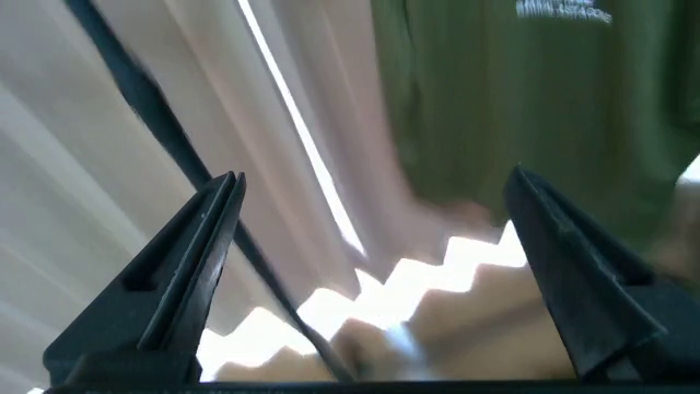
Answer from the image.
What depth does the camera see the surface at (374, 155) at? Roughly 0.669 m.
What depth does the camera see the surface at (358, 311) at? Roughly 0.925 m.
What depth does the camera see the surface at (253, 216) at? Roughly 0.691 m.
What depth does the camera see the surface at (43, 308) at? Roughly 0.704 m.
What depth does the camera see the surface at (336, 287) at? Roughly 0.867 m.
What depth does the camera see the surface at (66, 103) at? Roughly 0.509 m.
